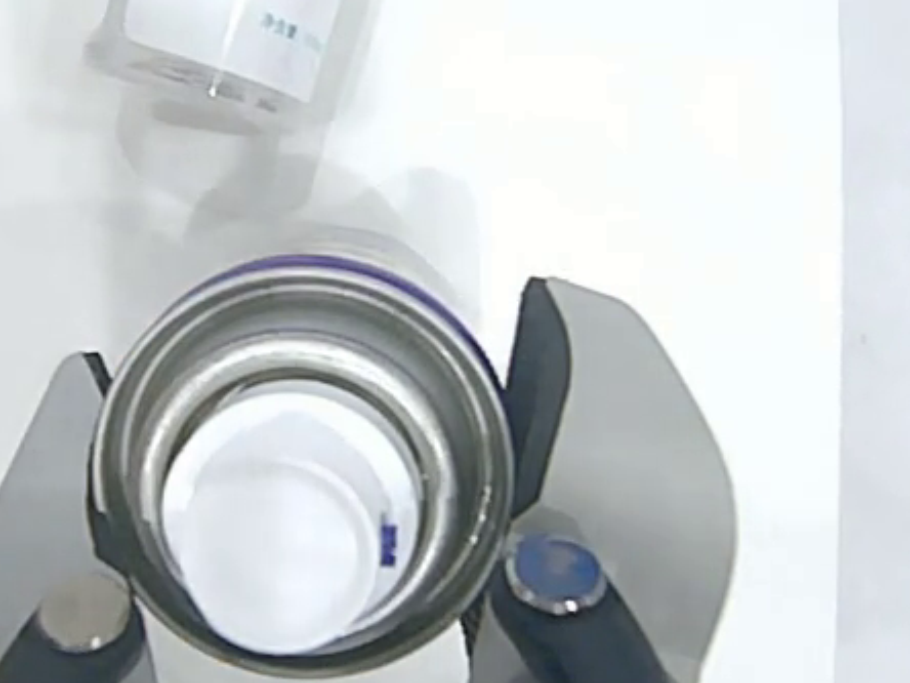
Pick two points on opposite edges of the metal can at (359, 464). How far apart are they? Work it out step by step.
Physical span: about 4.1 cm
Endpoints: (91, 464), (513, 464)
Apparent span = 513 - 91 = 422 px
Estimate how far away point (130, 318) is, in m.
0.202
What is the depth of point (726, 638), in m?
0.206
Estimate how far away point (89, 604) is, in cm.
8.7
